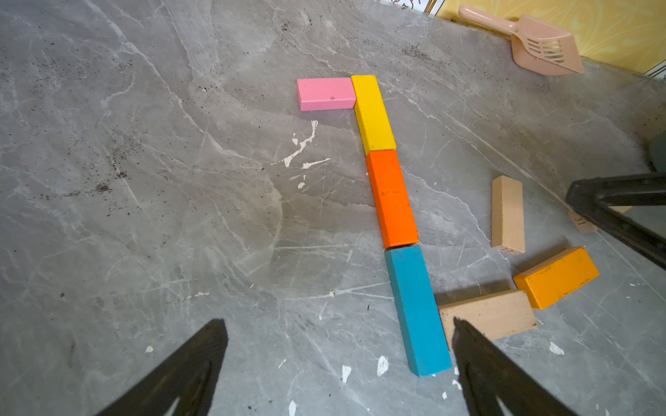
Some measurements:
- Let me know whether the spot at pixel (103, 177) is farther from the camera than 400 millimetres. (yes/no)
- No.
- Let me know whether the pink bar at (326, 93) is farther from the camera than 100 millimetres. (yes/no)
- Yes.
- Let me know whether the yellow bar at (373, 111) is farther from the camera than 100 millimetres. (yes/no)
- Yes.
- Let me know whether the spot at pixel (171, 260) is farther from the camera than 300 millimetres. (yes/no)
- No.
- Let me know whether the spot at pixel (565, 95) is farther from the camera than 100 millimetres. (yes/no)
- Yes.
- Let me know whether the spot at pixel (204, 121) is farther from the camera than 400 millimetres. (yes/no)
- No.
